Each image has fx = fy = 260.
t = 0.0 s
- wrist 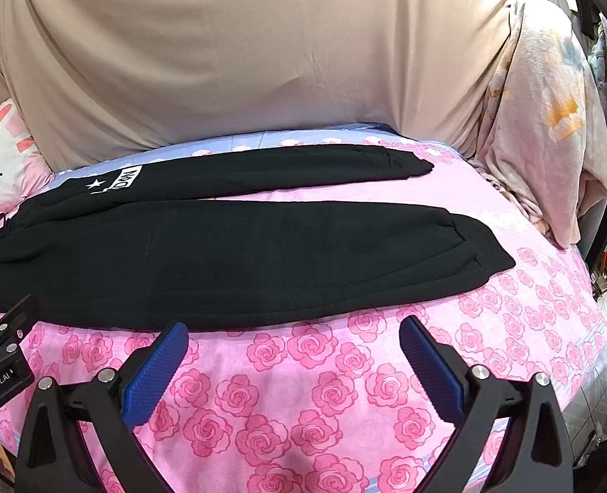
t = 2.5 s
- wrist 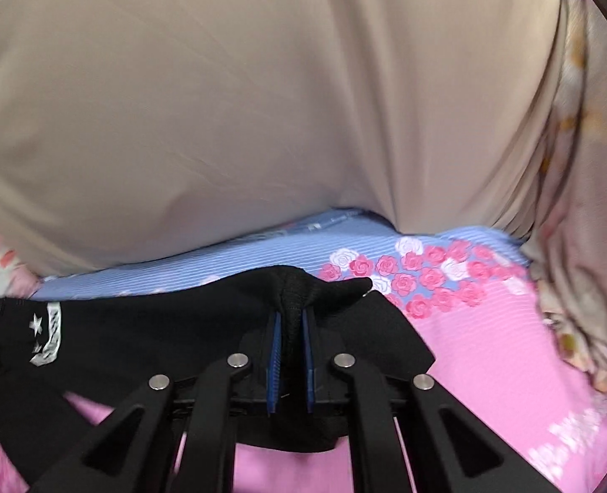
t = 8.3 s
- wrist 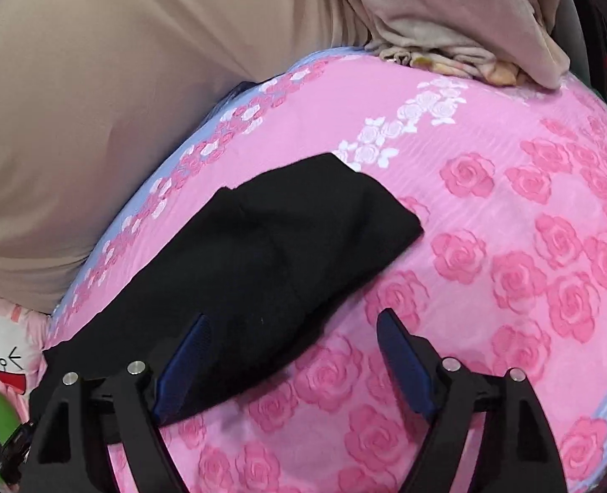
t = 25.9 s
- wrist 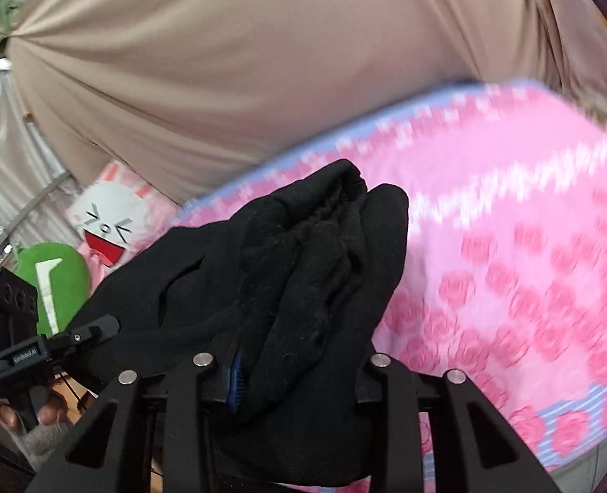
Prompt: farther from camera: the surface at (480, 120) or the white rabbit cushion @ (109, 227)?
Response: The white rabbit cushion @ (109, 227).

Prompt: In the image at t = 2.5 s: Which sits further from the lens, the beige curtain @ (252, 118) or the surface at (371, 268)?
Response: The surface at (371, 268).

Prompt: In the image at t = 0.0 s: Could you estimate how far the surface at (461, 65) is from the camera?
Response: About 42.4 cm.

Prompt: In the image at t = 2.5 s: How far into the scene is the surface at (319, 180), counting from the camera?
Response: About 35.7 cm.

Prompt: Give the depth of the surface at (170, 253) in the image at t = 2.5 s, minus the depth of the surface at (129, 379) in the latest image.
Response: 36.9 cm.

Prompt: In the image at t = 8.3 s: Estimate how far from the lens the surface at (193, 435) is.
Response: About 12.6 cm.

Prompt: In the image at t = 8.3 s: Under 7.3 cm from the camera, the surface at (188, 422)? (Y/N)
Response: N.

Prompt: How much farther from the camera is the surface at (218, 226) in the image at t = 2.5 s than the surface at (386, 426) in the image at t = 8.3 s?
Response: 30.8 cm.

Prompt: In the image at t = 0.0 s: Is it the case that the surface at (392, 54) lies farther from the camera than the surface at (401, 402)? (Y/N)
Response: Y.

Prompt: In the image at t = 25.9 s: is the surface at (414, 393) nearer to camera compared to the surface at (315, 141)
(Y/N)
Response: Y.

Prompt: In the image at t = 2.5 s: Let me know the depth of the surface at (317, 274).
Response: About 33.8 cm.

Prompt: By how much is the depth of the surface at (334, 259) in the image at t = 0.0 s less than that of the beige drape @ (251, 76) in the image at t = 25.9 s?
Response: 19.1 cm.

